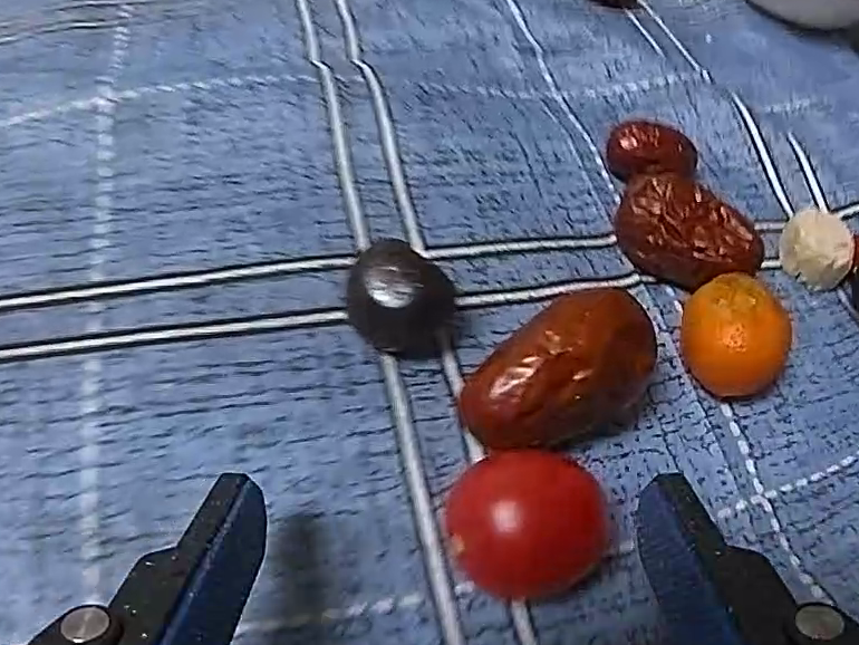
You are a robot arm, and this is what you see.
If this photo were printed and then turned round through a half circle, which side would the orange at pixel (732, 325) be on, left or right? left
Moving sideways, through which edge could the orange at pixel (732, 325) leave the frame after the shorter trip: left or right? right
